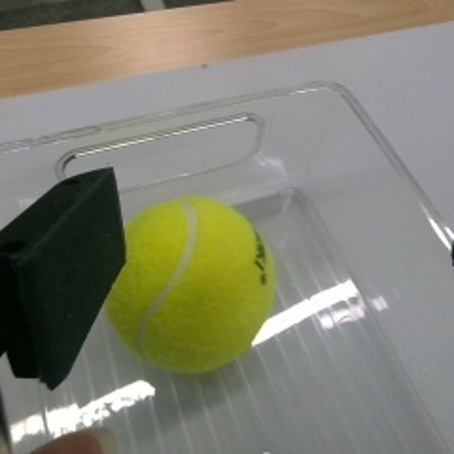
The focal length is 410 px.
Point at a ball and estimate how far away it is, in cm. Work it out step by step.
Pixel: (190, 282)
Endpoints: (172, 369), (215, 200)
Size in the image = sqrt((215 - 172)**2 + (369 - 200)**2) = 174 px
True size ~ 6.3 cm
Depth = focal length * true size / size in the image = 410 * 6.3 / 174 = 14.8 cm
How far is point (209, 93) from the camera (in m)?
0.273
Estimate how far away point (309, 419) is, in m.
0.173
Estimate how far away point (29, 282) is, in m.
0.065
